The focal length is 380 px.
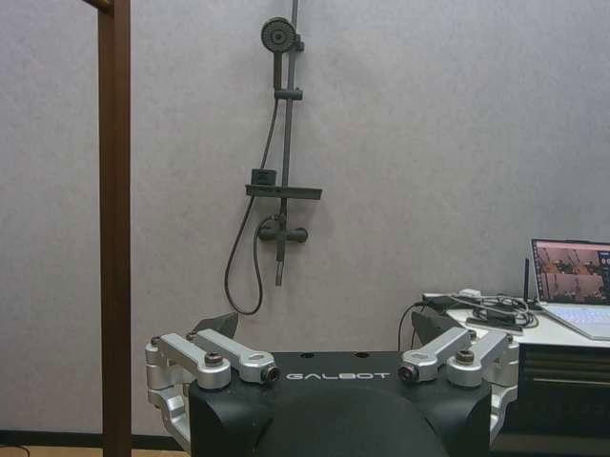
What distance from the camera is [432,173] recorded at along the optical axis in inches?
58.01

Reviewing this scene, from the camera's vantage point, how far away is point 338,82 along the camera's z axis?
143.6cm

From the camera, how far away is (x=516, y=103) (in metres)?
1.450

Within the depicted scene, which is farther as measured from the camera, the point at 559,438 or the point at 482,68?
the point at 482,68

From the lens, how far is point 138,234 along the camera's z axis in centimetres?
148.1

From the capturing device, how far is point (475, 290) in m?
1.448

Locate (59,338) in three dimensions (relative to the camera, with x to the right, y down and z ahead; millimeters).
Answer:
(-1010, 428, 1518)

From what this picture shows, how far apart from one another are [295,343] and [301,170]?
696mm

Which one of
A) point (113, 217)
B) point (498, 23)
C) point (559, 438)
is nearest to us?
point (113, 217)

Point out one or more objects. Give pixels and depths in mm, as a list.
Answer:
- clothes rack (115,238): 662 mm

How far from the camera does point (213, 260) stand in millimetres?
1495

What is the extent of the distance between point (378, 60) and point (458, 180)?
560mm

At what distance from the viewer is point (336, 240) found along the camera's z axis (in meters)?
1.494

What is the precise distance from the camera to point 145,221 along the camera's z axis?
1477 millimetres

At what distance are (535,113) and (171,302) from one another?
1623mm

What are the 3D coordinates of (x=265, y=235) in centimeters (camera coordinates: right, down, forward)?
(-15.9, 0.7, 144.1)

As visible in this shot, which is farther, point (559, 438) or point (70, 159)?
point (70, 159)

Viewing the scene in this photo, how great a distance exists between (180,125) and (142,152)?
0.184 m
